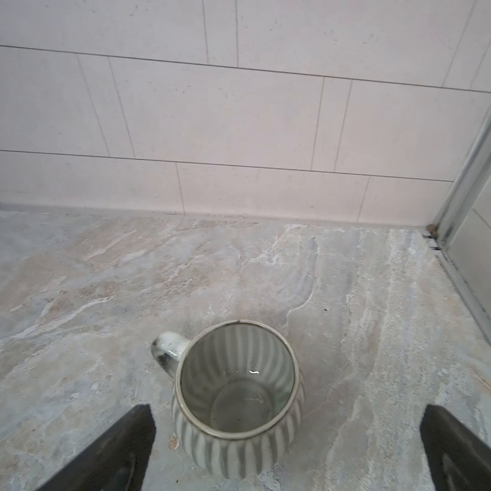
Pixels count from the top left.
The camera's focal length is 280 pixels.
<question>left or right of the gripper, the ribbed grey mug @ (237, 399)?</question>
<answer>The answer is left.</answer>
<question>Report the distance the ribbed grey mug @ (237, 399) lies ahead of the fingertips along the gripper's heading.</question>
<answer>The ribbed grey mug @ (237, 399): 4.4 in.</answer>
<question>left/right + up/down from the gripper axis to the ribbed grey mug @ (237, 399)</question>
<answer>Move the gripper 1.6 in left and 5.1 in down.</answer>
